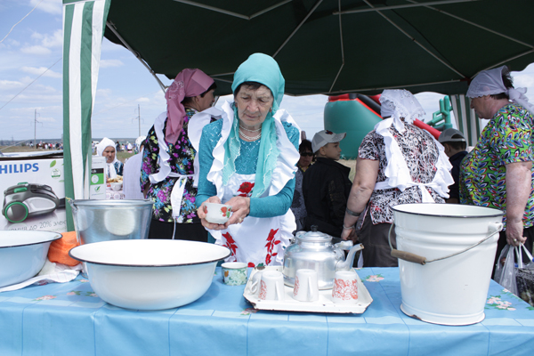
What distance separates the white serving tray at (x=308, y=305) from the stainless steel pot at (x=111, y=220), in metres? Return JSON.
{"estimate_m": 0.66}
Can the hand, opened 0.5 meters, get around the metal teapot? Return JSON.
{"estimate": true}
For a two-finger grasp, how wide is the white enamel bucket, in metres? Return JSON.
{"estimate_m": 0.29}
